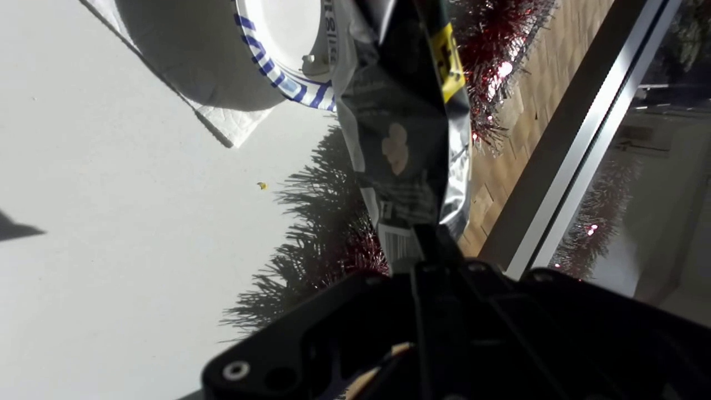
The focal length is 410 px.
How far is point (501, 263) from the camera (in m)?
0.55
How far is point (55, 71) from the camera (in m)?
0.22
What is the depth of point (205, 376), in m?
0.08
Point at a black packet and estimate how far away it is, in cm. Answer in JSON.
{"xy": [393, 57], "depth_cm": 13.8}
